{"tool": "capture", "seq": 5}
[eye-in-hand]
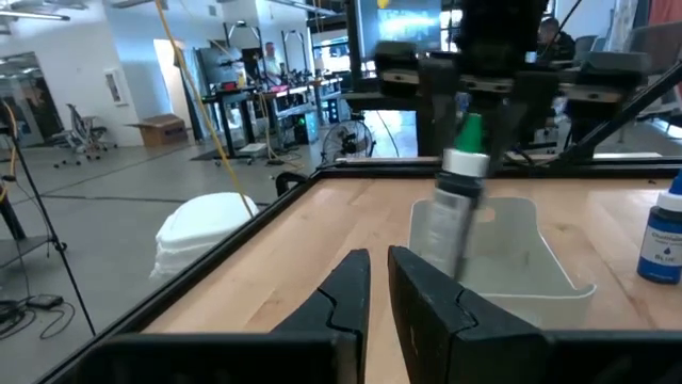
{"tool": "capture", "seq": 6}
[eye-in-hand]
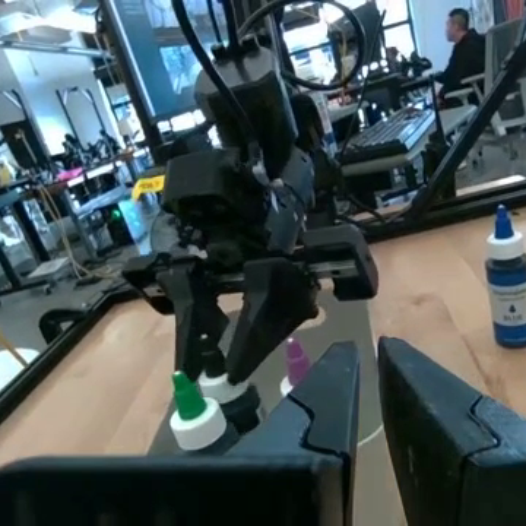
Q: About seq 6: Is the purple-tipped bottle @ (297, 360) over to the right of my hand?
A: nope
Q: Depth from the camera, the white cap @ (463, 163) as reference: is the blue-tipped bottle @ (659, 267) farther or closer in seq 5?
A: farther
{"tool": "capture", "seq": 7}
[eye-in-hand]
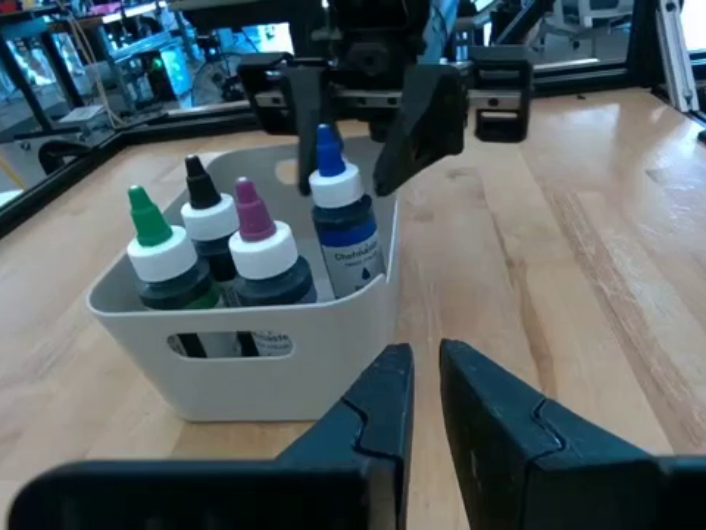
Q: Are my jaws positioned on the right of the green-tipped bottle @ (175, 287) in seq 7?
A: yep
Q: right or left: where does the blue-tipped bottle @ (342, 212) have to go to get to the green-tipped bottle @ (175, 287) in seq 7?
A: left
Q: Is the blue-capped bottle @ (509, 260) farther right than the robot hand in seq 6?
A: yep
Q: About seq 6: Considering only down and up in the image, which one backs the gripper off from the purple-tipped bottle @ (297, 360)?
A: up
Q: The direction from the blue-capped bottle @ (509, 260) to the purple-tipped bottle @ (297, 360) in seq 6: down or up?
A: down
